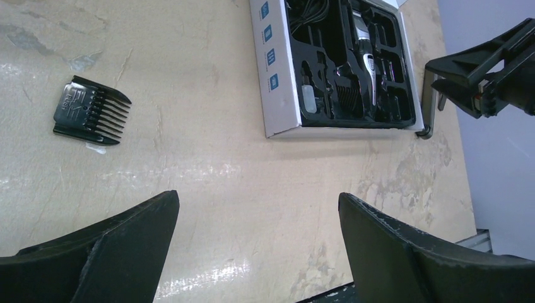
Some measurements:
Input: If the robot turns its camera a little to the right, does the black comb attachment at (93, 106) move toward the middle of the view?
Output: no
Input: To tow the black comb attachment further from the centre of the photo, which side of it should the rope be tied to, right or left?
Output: left
